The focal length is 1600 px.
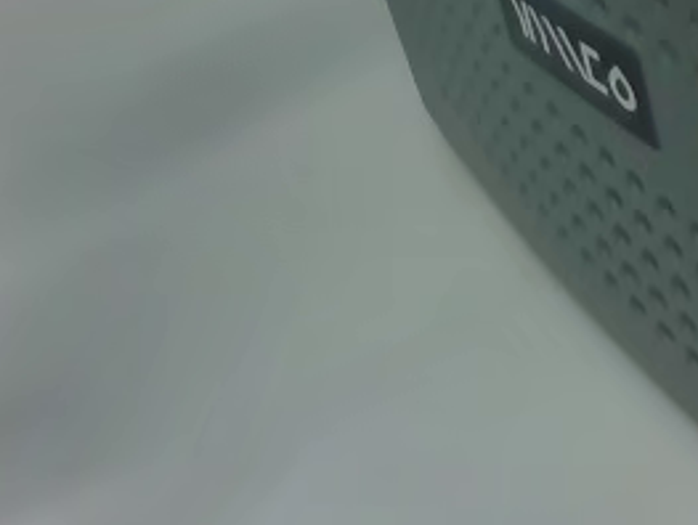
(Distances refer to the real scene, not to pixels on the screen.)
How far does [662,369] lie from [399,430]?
0.069 meters

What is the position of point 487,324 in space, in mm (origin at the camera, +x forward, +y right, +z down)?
(407, 35, 16)

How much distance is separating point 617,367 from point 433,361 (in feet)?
0.153

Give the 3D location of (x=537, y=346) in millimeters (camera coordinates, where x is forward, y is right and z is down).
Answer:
(396, 46, 21)

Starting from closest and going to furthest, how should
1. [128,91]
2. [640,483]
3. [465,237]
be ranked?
[640,483]
[465,237]
[128,91]

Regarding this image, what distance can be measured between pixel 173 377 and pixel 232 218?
62mm

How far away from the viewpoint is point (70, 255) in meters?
0.481

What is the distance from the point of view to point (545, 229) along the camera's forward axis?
381 mm

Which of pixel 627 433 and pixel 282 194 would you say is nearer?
pixel 627 433

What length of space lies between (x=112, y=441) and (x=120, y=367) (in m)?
0.028

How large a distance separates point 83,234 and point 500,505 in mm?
180

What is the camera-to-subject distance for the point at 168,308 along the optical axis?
44.9 cm

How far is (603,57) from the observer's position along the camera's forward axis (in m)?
0.291

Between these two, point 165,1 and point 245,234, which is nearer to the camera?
point 245,234

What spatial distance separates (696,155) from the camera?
277 mm

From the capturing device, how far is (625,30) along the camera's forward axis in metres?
0.276

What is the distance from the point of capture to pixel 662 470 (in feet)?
1.172

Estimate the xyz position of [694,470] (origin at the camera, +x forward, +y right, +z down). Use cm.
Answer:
(35.4, 7.6, 4.6)

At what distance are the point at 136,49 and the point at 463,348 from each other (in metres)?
0.208

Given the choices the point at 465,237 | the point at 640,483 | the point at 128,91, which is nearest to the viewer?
the point at 640,483

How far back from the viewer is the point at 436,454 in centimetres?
38.0

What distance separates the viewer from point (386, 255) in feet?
1.436
